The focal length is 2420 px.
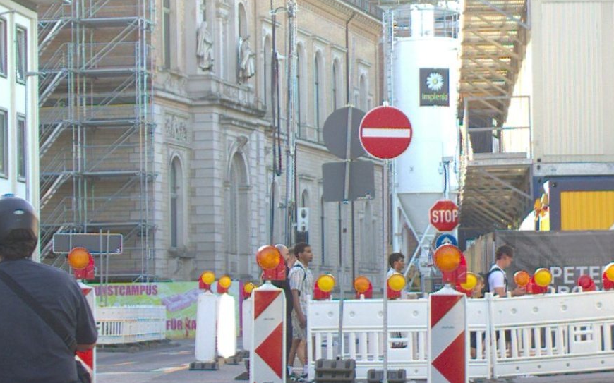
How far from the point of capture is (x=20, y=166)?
7612 centimetres

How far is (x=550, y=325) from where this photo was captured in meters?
27.9

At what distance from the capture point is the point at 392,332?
92.0 feet

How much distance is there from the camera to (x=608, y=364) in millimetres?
27972

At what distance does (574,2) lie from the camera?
39.9 metres

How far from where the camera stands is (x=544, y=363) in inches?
1103
